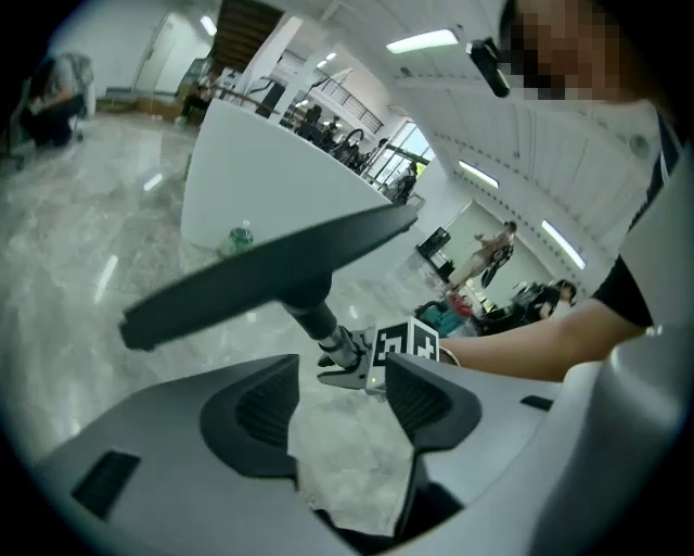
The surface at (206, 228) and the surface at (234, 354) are 526 millimeters apart.
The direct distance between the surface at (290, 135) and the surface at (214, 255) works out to 597 millimeters.
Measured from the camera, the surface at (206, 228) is 559 millimeters away.
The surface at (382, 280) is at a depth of 1542 millimeters.
